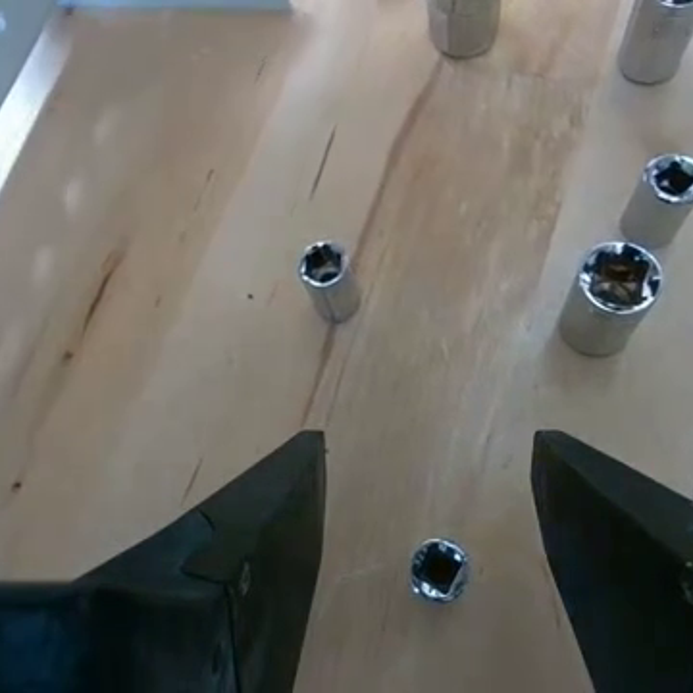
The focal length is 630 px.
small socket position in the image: (436, 566)
